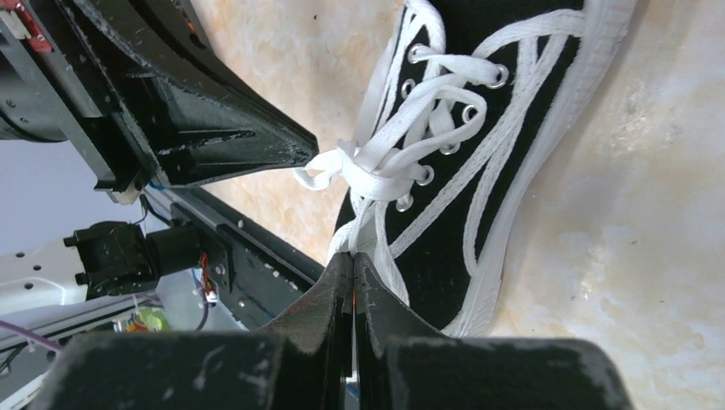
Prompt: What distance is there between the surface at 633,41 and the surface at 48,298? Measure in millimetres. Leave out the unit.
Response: 527

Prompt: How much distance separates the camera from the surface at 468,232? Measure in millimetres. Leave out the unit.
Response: 148

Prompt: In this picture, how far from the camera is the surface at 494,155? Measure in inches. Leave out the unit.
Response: 5.4

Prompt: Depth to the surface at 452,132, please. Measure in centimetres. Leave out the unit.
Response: 14.1

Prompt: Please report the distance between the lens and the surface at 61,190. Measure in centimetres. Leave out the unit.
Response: 64.9

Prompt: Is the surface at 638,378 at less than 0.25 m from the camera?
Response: yep

